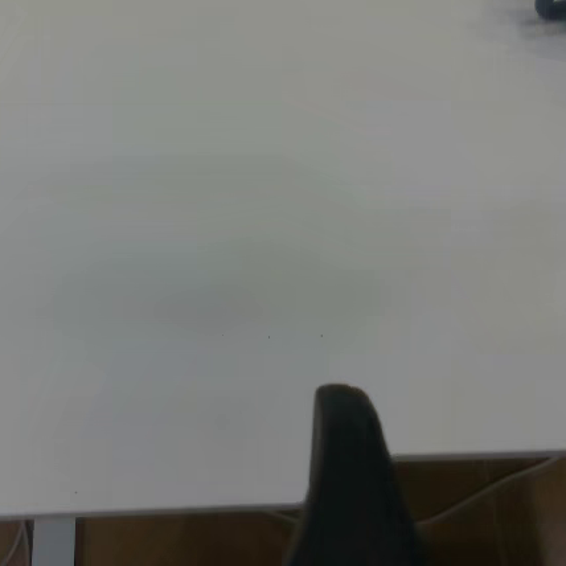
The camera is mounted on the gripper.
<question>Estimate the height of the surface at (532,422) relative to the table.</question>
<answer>0.0 centimetres.</answer>
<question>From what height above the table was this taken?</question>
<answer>46.9 centimetres.</answer>
